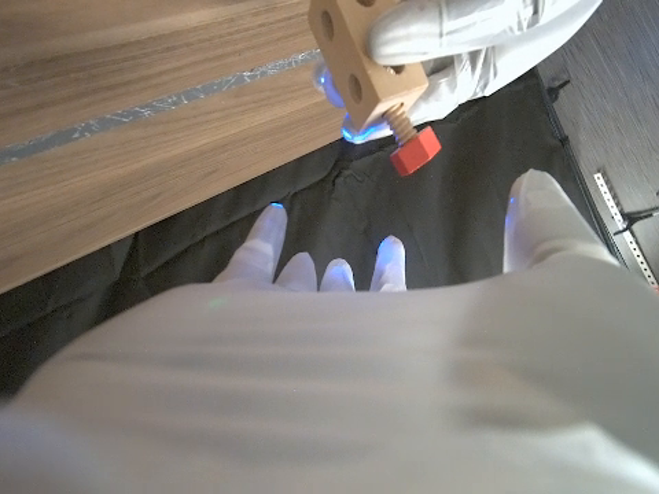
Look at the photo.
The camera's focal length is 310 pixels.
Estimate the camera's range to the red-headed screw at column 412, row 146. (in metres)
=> About 0.135 metres.
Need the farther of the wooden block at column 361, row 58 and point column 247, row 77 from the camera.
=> Point column 247, row 77 is the more distant one.
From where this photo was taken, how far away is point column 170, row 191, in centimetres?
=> Around 46.6 centimetres.
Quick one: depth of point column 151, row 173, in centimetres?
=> 40.2 centimetres.
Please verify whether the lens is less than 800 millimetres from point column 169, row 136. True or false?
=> true
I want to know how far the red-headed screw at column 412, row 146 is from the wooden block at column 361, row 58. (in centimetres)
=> Around 3.9 centimetres, point to point.
